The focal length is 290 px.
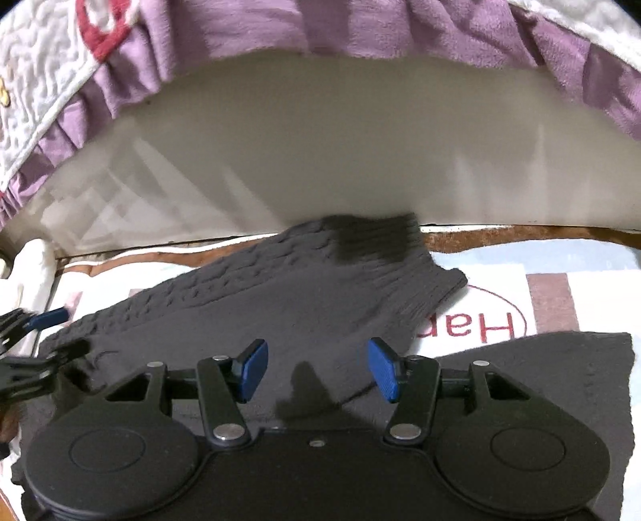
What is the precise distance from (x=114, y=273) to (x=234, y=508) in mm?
406

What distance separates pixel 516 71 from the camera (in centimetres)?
11.8

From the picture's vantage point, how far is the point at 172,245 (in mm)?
326

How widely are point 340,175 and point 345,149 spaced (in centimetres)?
2.6

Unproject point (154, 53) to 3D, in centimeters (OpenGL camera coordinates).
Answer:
(-10.1, 14.1, -12.7)

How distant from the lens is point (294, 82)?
0.165 m

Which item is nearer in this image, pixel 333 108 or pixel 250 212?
pixel 333 108

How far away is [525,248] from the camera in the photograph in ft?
0.658

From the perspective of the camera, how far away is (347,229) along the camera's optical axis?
24.9 centimetres

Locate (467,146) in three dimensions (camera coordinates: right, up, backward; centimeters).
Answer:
(11.1, 9.4, -17.9)

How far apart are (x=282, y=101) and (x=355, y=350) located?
17.9 centimetres

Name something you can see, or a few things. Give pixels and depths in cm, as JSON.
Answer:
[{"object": "purple-frilled quilt", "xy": [360, 28], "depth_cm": 11.5}, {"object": "patchwork mat", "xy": [561, 273], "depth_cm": 17.9}]

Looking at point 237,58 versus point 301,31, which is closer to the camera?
point 301,31

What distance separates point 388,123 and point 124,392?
0.683ft

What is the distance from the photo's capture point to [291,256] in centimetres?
24.7

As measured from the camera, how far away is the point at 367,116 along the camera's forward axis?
0.179 m

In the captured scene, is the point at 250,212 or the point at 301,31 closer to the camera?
the point at 301,31

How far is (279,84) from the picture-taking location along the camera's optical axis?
0.166 metres
